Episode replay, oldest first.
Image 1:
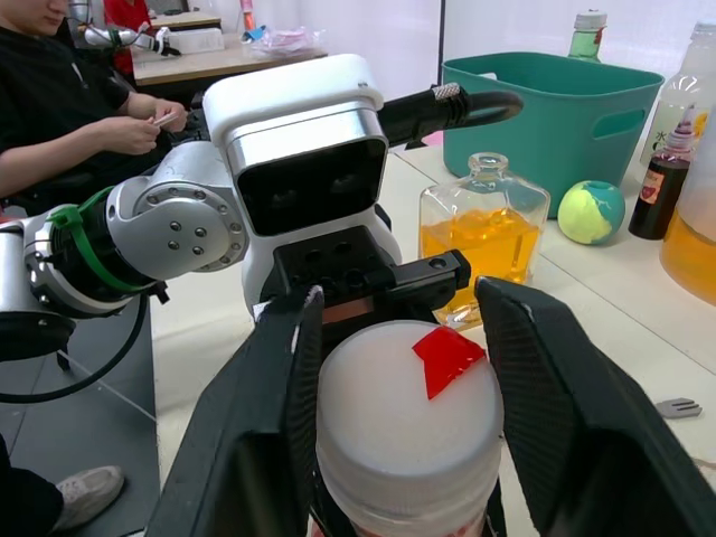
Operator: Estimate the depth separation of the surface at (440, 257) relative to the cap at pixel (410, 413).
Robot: It's 7.0 cm deeper.
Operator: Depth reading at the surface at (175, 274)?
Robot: Depth: 23.3 cm.
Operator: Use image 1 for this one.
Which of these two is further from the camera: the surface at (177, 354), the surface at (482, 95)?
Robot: That's the surface at (177, 354).
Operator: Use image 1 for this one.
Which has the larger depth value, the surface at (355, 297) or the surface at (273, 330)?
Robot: The surface at (355, 297) is more distant.
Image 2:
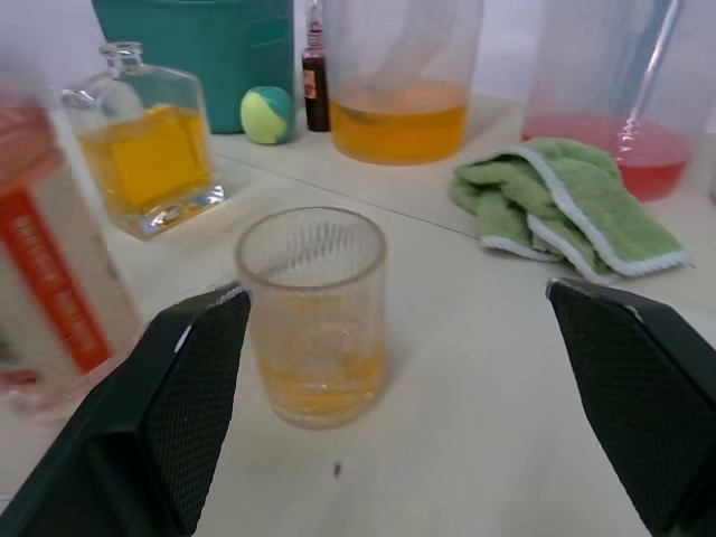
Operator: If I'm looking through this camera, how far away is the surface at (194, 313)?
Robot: The camera is 7.3 cm from the surface at (194, 313).
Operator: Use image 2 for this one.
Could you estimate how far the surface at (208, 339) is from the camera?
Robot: 7.5 cm, roughly.
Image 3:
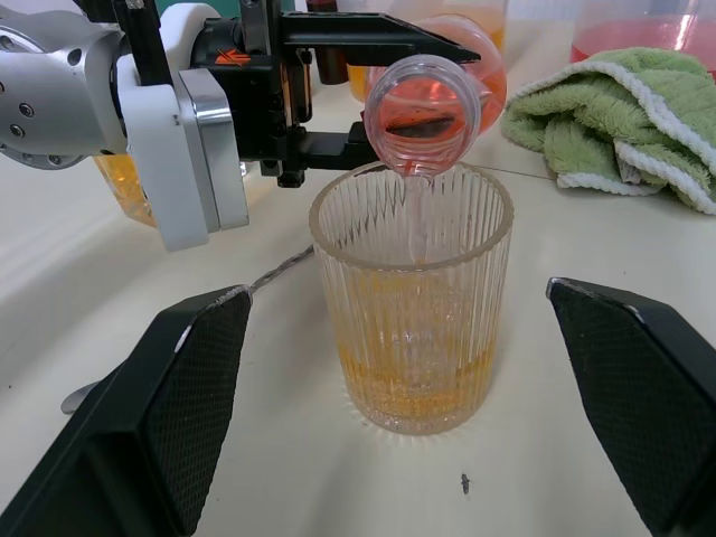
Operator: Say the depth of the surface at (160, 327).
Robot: Estimated at 7.1 cm.
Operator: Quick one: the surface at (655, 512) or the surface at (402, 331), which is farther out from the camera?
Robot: That would be the surface at (402, 331).
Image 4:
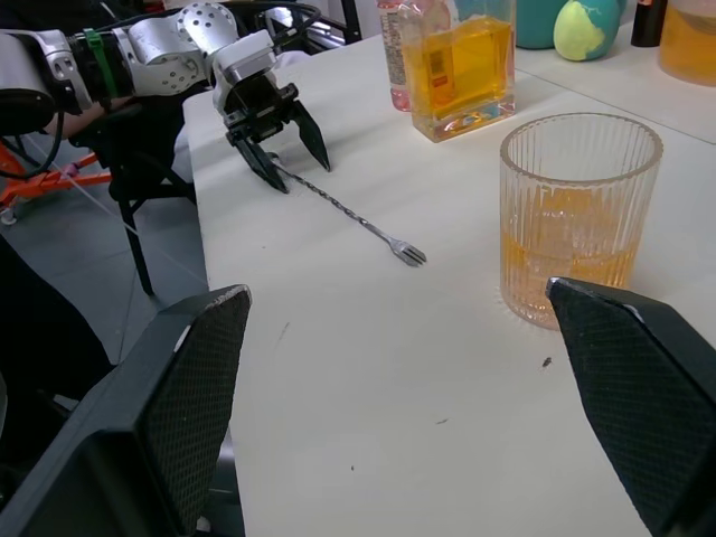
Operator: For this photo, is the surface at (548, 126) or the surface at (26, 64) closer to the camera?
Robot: The surface at (548, 126), by the look of it.
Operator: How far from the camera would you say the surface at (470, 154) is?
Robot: I'd estimate 39.8 cm.
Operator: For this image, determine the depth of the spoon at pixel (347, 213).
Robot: Approximately 36.4 cm.
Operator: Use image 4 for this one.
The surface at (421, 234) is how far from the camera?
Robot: Around 32.7 cm.
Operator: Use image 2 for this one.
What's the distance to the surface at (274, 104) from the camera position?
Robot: 49.5 cm from the camera.
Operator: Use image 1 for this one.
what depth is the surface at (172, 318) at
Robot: It's 39.7 cm away.
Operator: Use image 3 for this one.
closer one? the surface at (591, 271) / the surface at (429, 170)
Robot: The surface at (429, 170) is closer.
